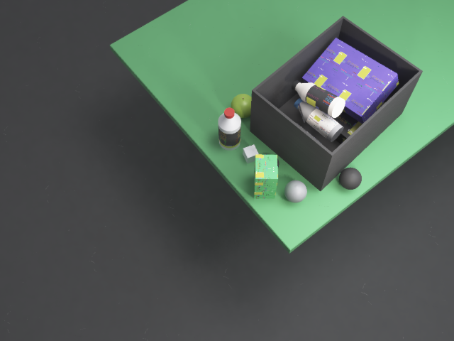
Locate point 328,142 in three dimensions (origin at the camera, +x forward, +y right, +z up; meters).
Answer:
(1.698, 0.319, 0.089)

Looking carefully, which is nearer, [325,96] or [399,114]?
[325,96]

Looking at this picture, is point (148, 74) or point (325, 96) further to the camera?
point (148, 74)

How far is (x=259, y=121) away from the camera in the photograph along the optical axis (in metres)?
1.623

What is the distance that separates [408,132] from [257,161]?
21.25 inches

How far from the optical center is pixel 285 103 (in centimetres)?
176.9

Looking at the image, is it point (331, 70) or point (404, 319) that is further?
point (404, 319)

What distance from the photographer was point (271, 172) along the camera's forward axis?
150.5 cm

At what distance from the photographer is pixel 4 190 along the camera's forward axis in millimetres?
2348

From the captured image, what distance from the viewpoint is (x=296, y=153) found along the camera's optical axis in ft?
5.172

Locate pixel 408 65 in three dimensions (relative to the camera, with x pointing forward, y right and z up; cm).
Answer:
(157.2, 53.2, 30.6)

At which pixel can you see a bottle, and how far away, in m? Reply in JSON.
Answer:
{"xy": [320, 121], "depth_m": 1.552}

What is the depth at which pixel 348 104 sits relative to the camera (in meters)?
1.582

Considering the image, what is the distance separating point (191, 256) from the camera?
2199mm

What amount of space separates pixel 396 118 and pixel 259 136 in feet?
1.485

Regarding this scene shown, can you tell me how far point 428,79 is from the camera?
1.810 m

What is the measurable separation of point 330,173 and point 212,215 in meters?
0.827

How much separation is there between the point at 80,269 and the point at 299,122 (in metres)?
1.091
